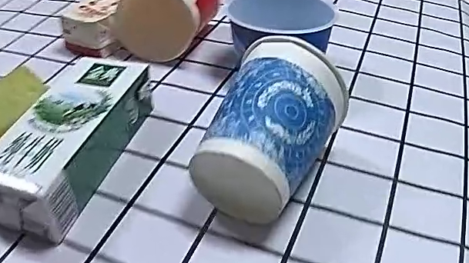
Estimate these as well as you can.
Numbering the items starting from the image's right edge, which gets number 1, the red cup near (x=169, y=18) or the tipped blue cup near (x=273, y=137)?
The tipped blue cup.
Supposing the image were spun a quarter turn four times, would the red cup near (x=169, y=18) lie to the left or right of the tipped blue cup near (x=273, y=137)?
Left.
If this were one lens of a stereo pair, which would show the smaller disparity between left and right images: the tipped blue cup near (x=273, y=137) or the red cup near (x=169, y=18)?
The red cup.
